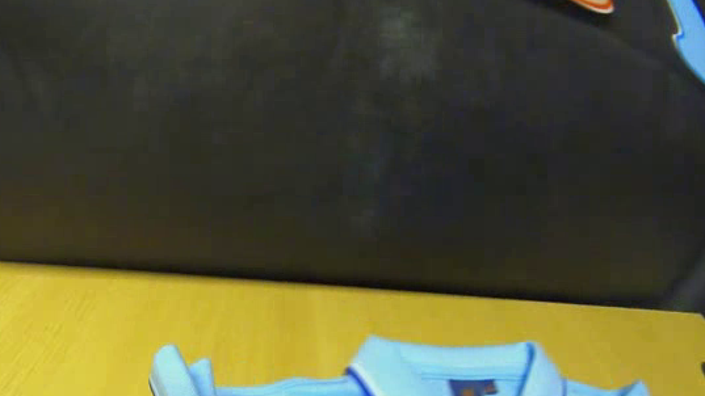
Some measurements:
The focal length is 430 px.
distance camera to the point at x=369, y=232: 32.0 centimetres
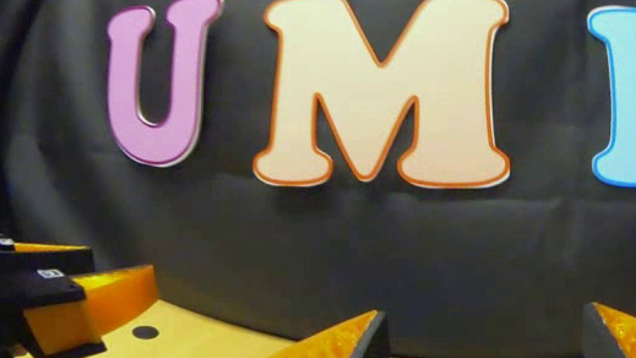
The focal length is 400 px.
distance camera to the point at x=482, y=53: 47.2 centimetres
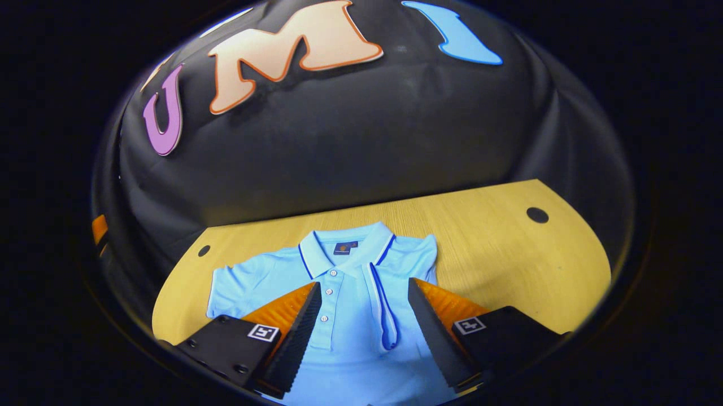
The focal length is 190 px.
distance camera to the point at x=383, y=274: 23.1 centimetres
